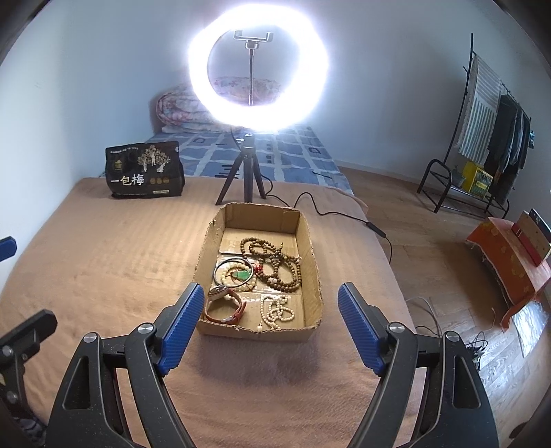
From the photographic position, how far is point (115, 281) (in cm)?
31.1

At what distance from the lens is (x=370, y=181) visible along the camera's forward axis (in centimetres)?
159.3

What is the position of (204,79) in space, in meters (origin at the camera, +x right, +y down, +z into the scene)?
(-0.131, -0.294, 0.328)

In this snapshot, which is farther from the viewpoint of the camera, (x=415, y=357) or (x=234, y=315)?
(x=234, y=315)

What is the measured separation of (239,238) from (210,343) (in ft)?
0.730

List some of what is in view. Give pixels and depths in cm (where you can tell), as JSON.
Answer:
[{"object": "black printed bag", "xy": [144, 170], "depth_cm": 48.6}, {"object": "shallow cardboard box", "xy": [261, 211], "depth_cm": 43.9}, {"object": "clothes rack", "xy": [466, 86]}, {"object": "white pearl string", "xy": [277, 310]}, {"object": "orange-covered stand", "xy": [509, 261]}, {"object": "tripod", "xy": [246, 172], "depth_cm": 44.5}]

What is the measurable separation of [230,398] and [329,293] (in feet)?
0.791

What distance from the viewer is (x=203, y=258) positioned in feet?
1.051

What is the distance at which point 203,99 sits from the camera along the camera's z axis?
0.354m

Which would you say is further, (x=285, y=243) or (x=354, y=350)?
(x=285, y=243)

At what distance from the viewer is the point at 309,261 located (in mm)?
350

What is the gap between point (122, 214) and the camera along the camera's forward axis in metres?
0.456

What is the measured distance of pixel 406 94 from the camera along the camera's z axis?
127.1 centimetres

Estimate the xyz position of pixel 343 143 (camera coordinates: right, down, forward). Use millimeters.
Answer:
(616, -724, 1627)

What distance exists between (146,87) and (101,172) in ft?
1.852

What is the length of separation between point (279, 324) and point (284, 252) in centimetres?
15.5

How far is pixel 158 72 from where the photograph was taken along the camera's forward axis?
0.879 metres

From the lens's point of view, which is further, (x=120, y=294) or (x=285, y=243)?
(x=285, y=243)
